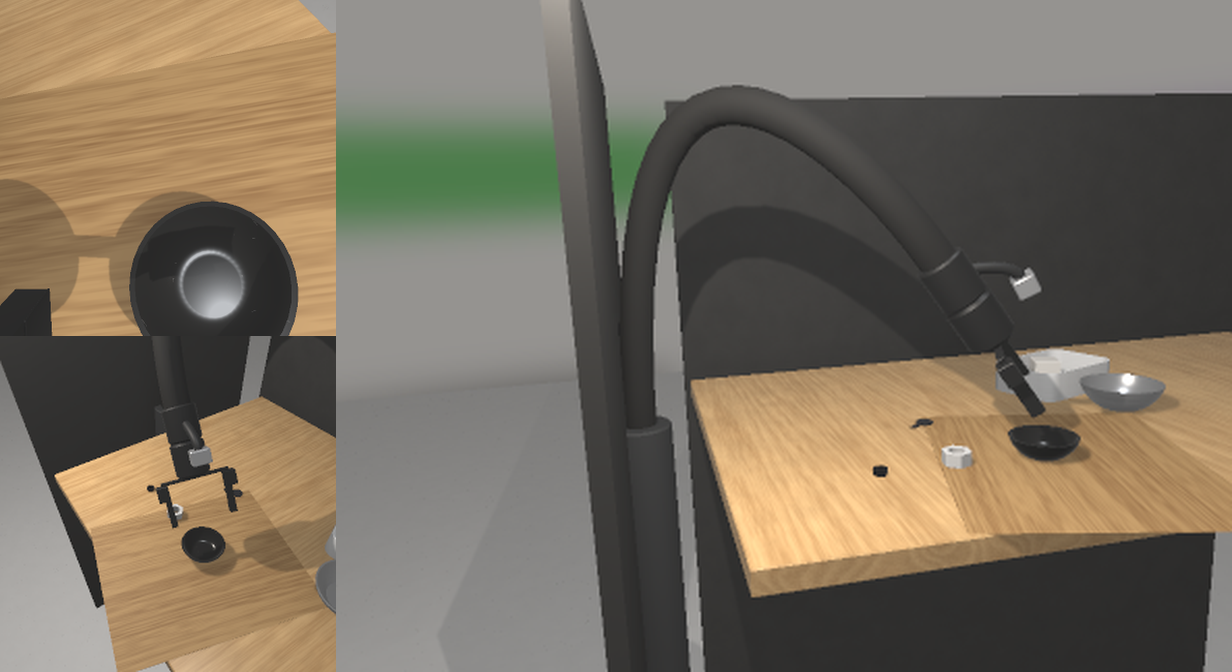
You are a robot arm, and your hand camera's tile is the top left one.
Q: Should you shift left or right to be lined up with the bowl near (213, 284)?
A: I'd say right.
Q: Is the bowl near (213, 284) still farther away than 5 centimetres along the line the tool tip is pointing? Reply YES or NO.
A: YES
